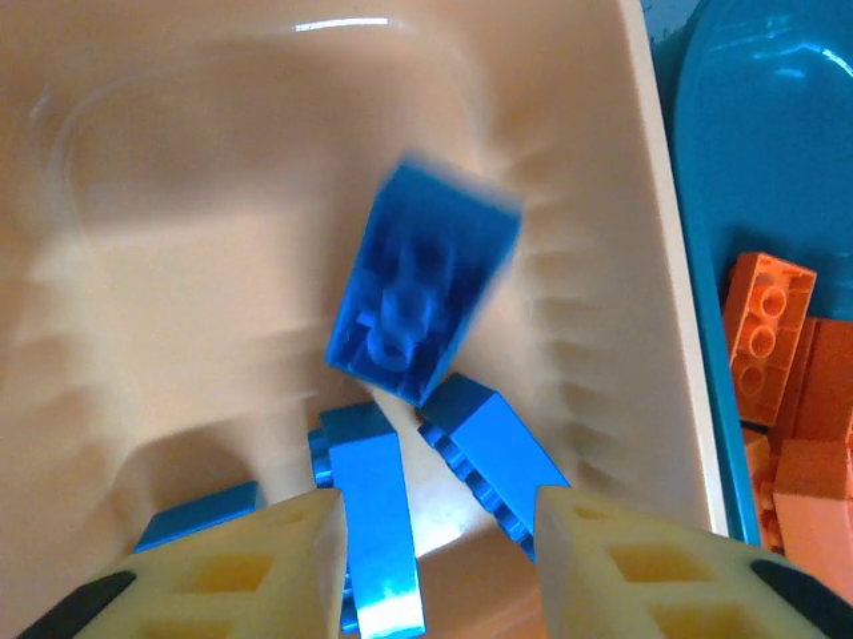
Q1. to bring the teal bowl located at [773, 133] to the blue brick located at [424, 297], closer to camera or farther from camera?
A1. Closer.

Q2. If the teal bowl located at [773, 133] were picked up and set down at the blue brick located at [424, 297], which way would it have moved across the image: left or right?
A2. Left.

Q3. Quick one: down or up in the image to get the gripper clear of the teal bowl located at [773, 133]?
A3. Down.

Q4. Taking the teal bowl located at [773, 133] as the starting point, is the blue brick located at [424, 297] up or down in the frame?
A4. Down.

